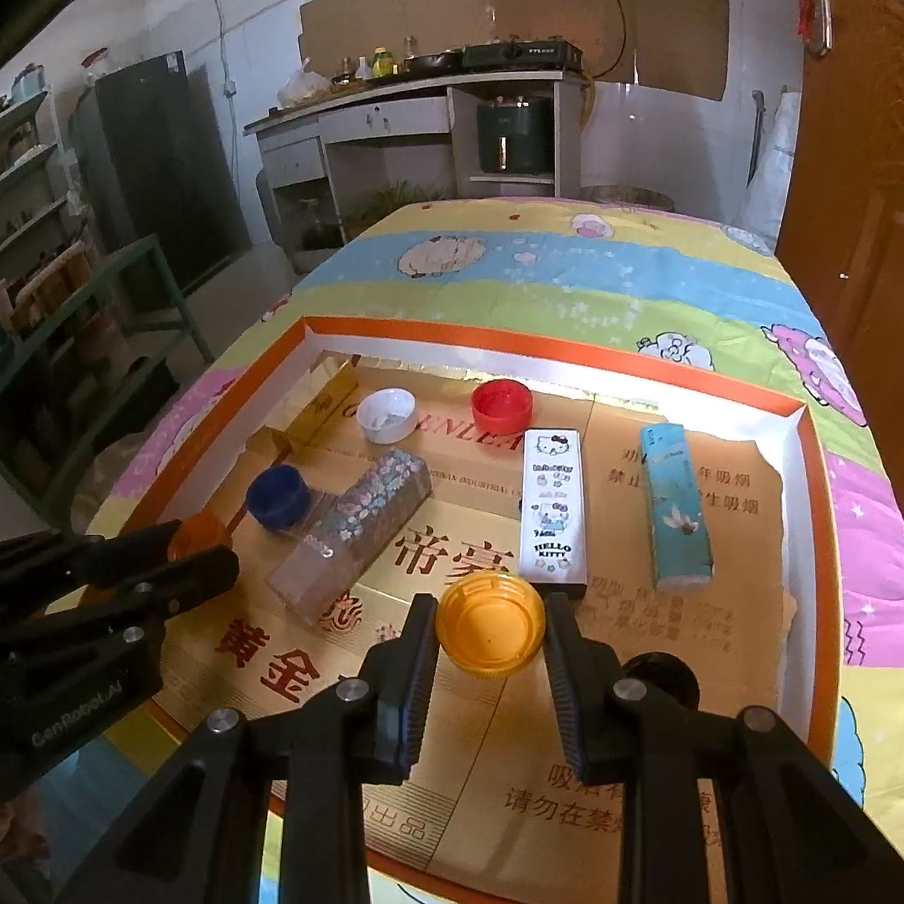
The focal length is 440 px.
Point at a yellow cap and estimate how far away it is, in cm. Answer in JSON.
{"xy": [492, 627], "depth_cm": 11.1}
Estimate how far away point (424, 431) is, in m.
0.216
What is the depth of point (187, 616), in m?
0.150
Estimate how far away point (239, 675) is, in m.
0.135
